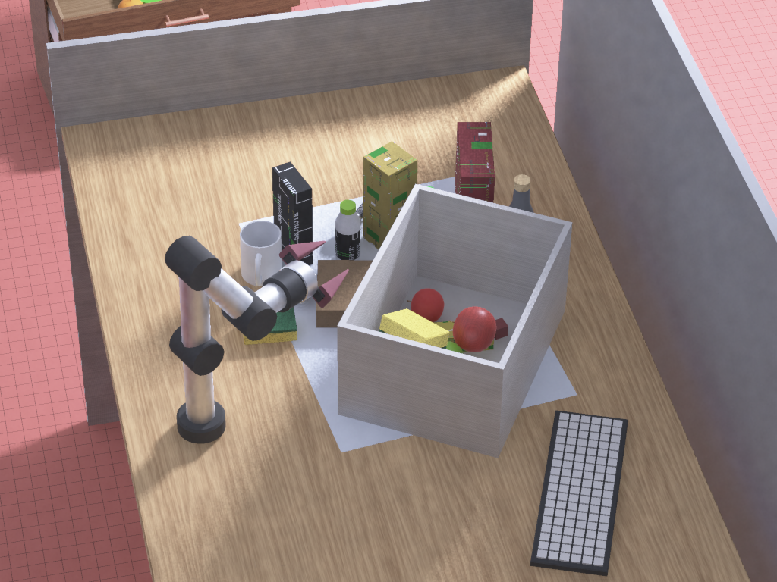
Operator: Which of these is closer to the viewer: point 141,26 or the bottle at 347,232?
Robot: bottle at 347,232
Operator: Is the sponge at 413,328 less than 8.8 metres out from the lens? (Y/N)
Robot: Y.
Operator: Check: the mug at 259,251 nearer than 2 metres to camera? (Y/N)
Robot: N.
